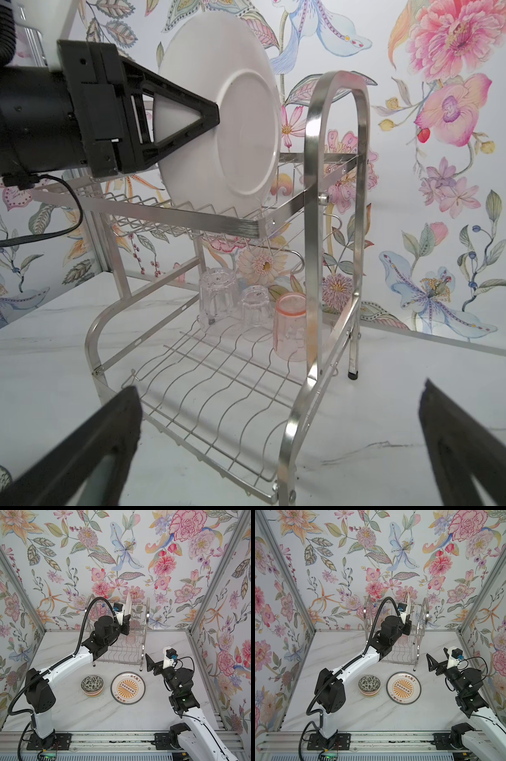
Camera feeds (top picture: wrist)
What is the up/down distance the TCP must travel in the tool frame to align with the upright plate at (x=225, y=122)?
up: 61 mm

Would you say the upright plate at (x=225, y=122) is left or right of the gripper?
left

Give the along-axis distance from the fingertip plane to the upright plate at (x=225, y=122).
205 mm

